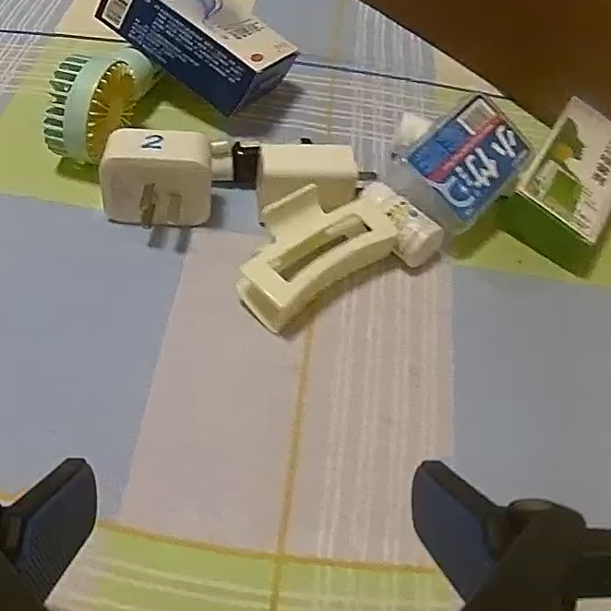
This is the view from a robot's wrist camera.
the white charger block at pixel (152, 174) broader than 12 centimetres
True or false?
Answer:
False.
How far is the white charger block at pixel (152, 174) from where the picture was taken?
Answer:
34.7 centimetres.
